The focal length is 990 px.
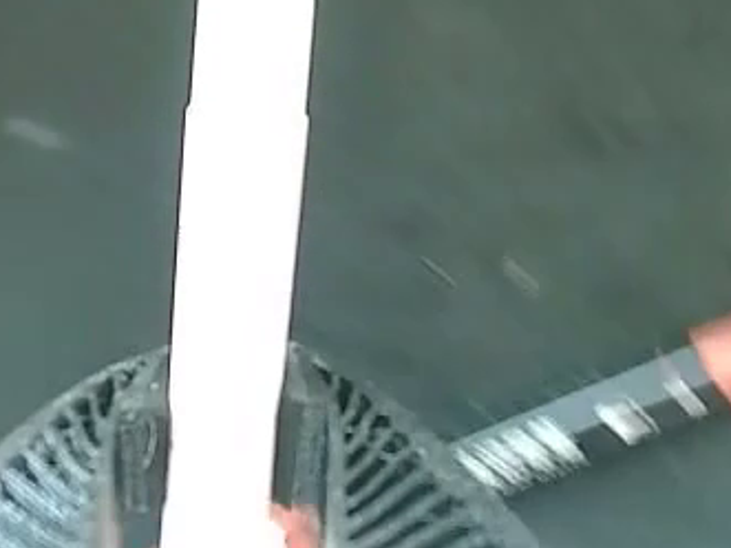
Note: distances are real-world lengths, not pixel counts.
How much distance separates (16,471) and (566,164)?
0.16m

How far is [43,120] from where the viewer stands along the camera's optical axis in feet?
1.05

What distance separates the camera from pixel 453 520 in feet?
0.34

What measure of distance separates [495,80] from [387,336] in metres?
0.07

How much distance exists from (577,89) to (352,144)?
60mm

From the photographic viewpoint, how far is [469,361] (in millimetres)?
235

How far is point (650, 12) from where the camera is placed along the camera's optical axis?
9.02 inches

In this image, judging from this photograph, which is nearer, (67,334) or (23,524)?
(23,524)

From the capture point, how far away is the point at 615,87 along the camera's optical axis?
0.23m

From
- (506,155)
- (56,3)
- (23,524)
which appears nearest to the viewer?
(23,524)

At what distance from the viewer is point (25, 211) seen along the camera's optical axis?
31.6 cm

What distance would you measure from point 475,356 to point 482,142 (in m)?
0.05

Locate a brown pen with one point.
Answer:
(696, 372)

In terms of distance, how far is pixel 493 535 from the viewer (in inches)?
3.99

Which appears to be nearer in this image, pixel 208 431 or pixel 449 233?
pixel 208 431

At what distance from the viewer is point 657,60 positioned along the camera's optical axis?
0.23 m

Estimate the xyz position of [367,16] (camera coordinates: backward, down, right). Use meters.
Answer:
(-0.267, -0.069, 0.001)

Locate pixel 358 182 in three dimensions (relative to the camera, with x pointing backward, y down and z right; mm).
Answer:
(-258, -24, -2)

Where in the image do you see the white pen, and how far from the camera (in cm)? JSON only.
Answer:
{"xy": [237, 217], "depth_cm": 11.8}
